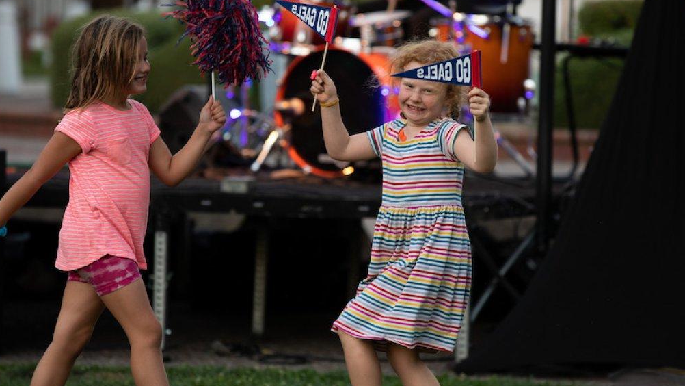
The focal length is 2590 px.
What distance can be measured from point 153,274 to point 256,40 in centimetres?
432

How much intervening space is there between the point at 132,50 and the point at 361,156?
2.95 ft

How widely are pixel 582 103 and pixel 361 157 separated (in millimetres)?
13716

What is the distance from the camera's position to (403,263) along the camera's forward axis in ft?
27.6

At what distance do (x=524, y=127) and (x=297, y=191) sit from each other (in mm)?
9909

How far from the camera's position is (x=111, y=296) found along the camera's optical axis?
8.39m

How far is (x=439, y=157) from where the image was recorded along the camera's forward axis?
8.40 metres

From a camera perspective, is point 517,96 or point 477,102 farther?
point 517,96

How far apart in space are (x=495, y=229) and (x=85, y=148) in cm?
760

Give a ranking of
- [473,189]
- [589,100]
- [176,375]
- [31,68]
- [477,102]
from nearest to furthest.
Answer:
[477,102] < [176,375] < [473,189] < [589,100] < [31,68]

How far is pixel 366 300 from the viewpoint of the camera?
848 cm

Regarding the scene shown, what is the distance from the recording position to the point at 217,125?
8644mm

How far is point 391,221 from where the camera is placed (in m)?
8.51

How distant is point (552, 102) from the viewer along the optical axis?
41.3 feet

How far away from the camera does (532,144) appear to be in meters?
21.2

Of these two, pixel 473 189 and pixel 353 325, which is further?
pixel 473 189

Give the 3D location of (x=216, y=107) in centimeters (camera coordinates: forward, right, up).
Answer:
(869, -42, 29)

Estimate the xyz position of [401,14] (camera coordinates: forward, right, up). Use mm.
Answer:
(16704, 381, 1148)

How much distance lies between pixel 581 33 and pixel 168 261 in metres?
7.54

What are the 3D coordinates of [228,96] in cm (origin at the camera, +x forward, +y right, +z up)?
(1799, -79, 67)

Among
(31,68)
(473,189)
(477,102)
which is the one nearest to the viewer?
(477,102)

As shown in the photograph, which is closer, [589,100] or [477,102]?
[477,102]

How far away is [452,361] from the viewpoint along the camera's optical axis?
1292 centimetres
